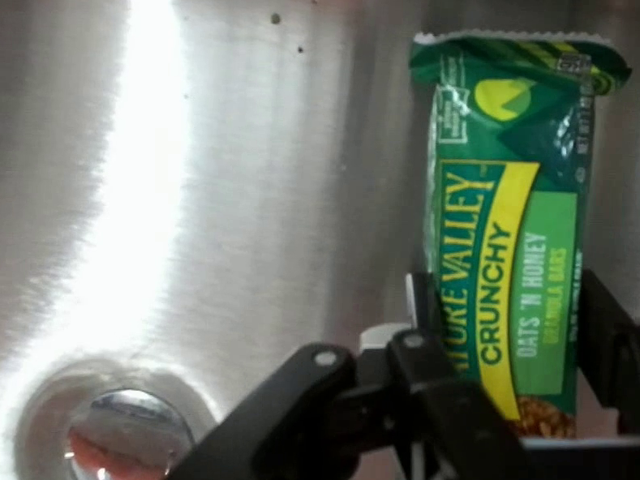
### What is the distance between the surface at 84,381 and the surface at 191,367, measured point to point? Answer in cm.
around 3.5 centimeters

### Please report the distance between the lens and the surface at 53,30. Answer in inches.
around 7.4 inches

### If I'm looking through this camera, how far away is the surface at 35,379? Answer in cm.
around 19.9 centimeters

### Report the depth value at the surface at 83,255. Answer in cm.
around 19.2 centimeters

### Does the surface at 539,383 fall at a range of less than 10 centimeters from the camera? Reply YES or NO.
NO

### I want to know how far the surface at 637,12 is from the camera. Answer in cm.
around 15.9 centimeters

